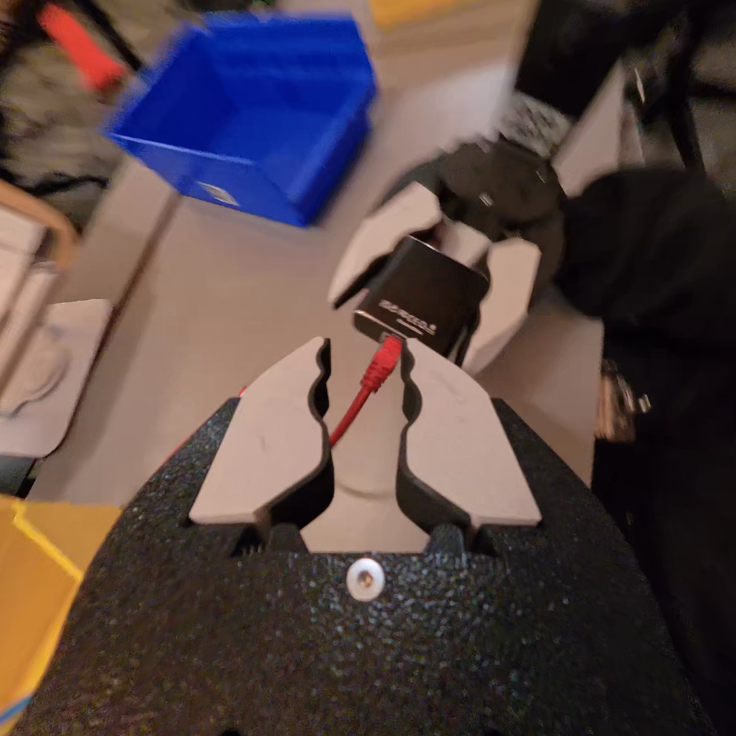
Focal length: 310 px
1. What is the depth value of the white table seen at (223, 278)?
16.2 in.
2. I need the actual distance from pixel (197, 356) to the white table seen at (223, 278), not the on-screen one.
4.4 in.
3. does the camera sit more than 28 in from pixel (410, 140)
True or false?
False.
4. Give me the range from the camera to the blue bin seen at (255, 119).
19.7 in.
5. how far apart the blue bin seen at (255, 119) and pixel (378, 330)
21.6 in.
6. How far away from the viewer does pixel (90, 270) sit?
19.4 in.
